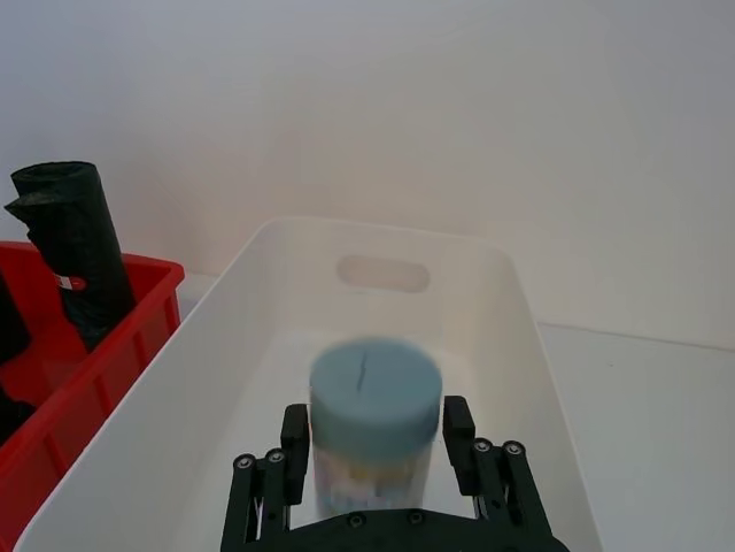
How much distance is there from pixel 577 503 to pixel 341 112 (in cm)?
32.7

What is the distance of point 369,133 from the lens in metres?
0.391

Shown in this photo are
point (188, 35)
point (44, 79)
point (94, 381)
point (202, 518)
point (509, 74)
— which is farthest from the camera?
point (44, 79)

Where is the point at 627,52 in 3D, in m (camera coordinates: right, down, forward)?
(0.192, -0.164, 0.328)

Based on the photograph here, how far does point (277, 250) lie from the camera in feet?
1.195

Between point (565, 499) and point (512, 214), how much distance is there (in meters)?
0.273

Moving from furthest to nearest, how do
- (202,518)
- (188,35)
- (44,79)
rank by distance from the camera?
(44,79)
(188,35)
(202,518)

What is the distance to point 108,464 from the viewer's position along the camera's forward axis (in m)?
0.185

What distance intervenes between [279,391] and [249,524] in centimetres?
23.2

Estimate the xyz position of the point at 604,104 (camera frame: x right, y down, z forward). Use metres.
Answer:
(0.186, -0.134, 0.348)

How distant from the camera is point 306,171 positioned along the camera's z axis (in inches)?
16.48

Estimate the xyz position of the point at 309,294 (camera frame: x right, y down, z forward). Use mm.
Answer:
(-48, 16, 392)

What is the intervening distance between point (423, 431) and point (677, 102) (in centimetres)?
34.5

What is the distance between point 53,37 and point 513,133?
1.327 ft

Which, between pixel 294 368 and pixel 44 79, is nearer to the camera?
pixel 294 368

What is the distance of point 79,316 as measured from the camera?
0.320m

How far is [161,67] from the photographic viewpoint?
0.389 metres

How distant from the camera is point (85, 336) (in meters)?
0.328

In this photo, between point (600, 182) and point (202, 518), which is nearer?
point (202, 518)

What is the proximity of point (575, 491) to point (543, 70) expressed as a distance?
299mm

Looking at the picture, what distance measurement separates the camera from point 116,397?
311 millimetres

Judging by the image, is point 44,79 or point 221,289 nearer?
point 221,289

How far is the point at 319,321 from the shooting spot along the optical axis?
15.84 inches
